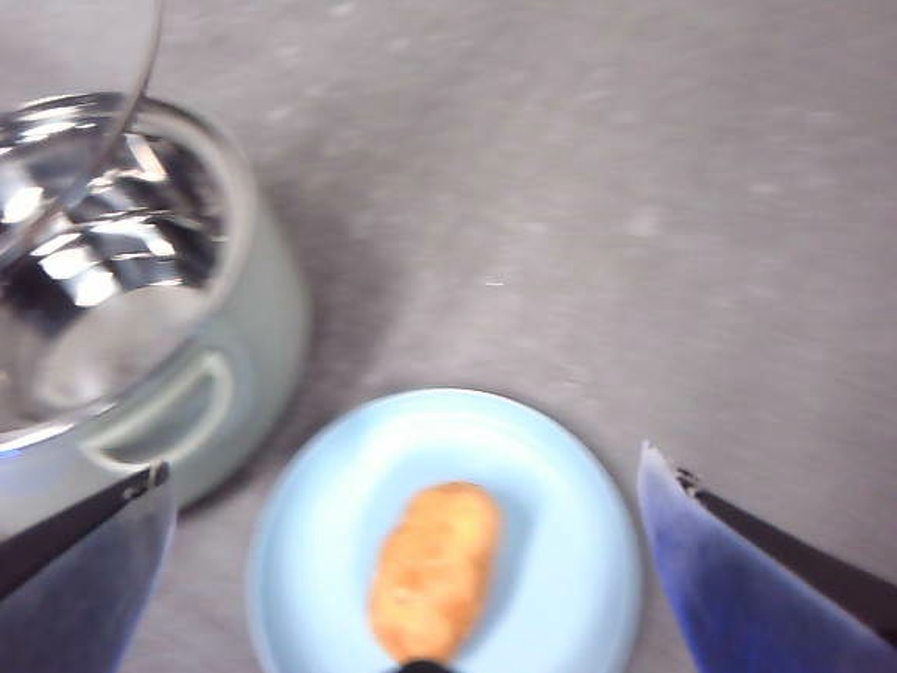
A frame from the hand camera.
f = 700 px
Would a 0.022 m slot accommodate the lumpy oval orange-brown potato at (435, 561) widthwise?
no

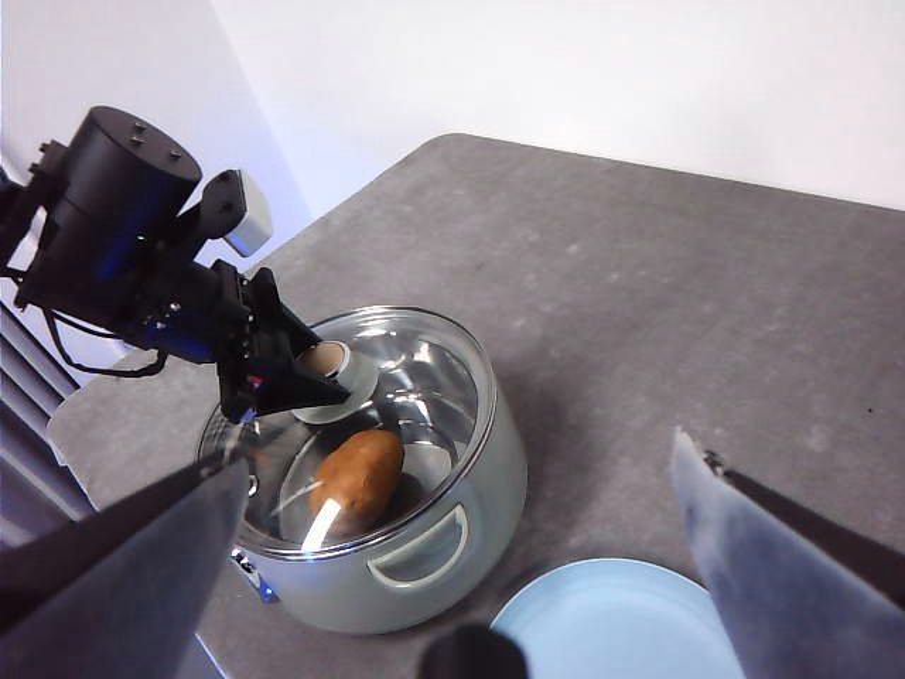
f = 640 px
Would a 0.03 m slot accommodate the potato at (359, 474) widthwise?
no

